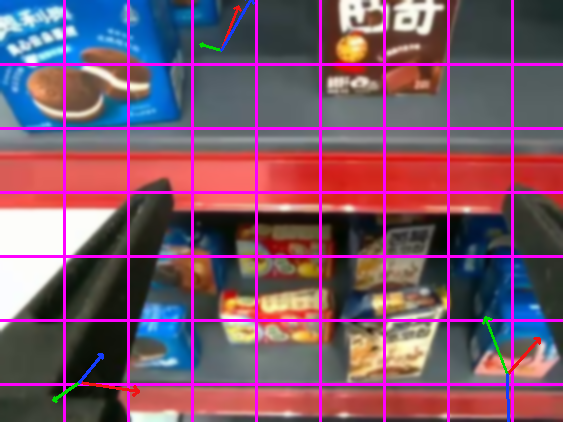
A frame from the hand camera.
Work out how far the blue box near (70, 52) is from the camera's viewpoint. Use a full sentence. Looking through the camera, the blue box near (70, 52) is about 27.5 cm away.
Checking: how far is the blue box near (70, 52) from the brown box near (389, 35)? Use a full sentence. Measured in 3D, the distance from the blue box near (70, 52) to the brown box near (389, 35) is 21.0 cm.
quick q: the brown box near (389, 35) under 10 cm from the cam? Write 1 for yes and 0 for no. 0
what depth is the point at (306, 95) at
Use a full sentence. The distance from the camera to the point at (306, 95) comes out to 33.1 cm.
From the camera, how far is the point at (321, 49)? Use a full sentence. The depth at the point at (321, 49) is 30.3 cm.
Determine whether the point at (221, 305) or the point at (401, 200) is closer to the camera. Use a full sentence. Of the point at (221, 305) and the point at (401, 200), the lower depth value goes to the point at (401, 200).
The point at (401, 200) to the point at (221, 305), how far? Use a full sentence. Between the point at (401, 200) and the point at (221, 305), the distance is 38.0 cm.
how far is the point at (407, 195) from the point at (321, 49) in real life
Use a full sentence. The straight-line distance between the point at (321, 49) and the point at (407, 195) is 12.0 cm.
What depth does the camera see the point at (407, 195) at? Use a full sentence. Seen from the camera, the point at (407, 195) lies at a depth of 29.3 cm.
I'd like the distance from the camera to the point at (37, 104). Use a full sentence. Measured from the camera, the point at (37, 104) is 29.7 cm away.
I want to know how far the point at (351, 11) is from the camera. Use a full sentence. Looking through the camera, the point at (351, 11) is about 28.3 cm away.
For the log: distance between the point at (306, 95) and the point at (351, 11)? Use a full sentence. The segment joining the point at (306, 95) and the point at (351, 11) has a length of 7.0 cm.
